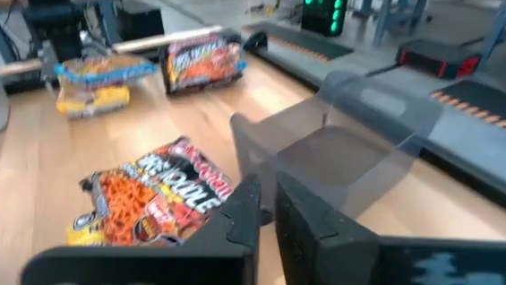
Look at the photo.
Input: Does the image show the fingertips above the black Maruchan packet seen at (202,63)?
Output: no
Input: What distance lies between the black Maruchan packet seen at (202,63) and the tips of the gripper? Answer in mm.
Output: 446 millimetres
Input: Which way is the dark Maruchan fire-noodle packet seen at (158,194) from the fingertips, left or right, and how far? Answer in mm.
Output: 69 millimetres to the left
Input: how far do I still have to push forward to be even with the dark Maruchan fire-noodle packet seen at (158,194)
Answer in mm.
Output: 104 millimetres
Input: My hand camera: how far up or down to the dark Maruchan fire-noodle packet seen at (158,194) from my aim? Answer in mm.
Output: 63 millimetres down
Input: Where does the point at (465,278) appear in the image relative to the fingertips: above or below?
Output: below
